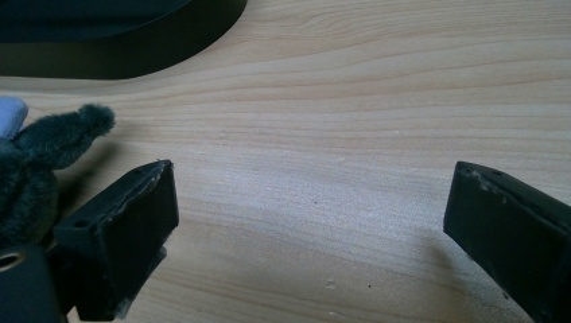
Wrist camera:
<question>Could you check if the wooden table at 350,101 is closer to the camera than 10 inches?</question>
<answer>yes</answer>
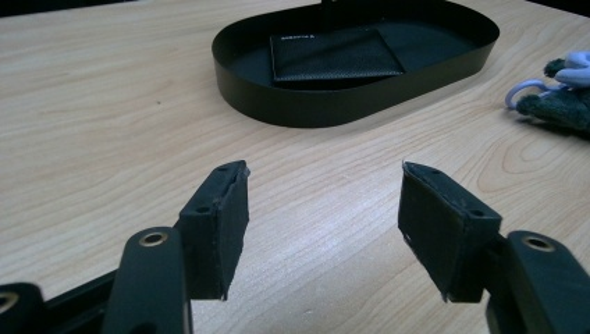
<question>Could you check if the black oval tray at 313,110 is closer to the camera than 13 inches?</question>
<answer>yes</answer>
